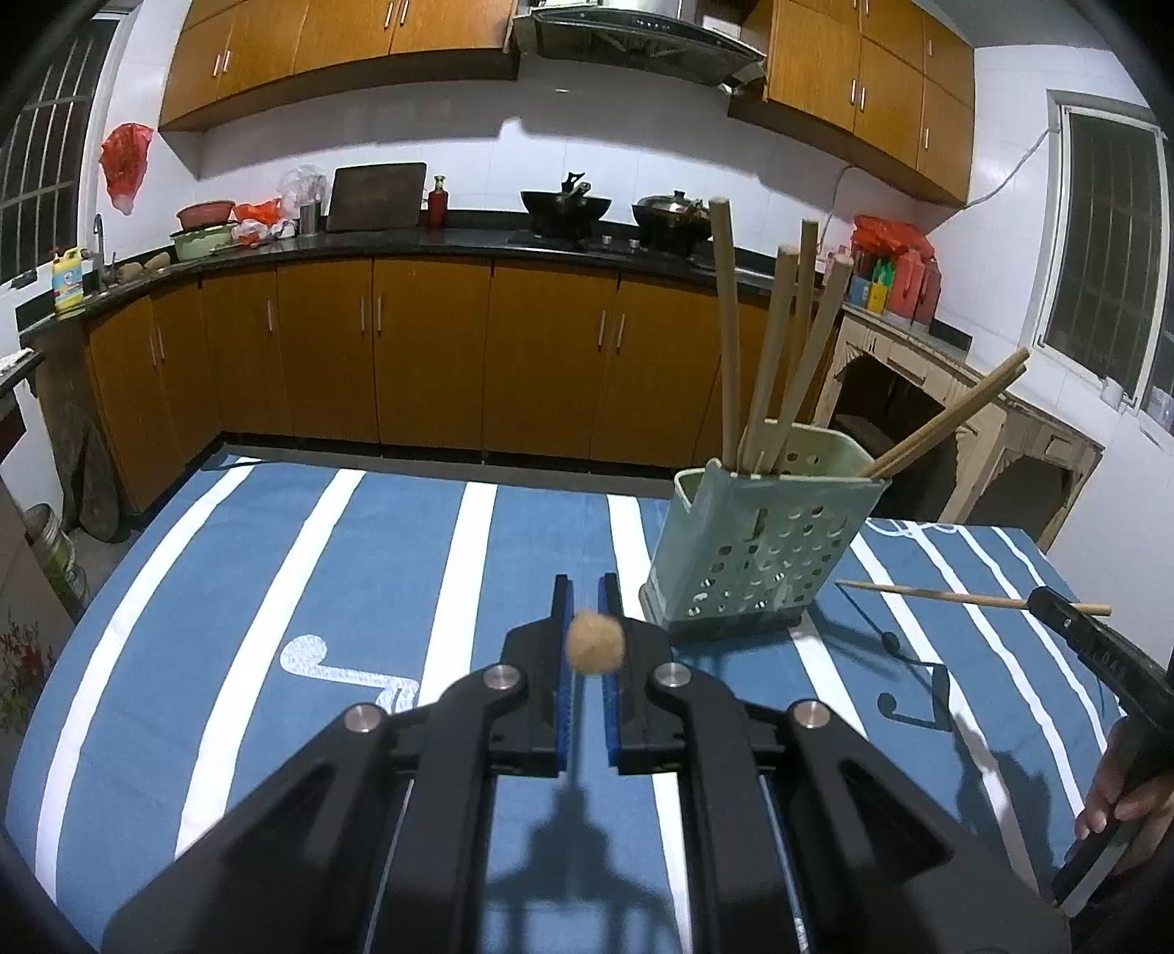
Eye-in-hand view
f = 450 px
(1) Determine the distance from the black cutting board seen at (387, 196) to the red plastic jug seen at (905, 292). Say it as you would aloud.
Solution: Two thousand two hundred two millimetres.
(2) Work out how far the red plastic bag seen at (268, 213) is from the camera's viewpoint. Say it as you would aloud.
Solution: One thousand three hundred forty-six millimetres.
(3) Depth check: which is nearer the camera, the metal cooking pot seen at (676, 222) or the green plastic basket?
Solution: The green plastic basket.
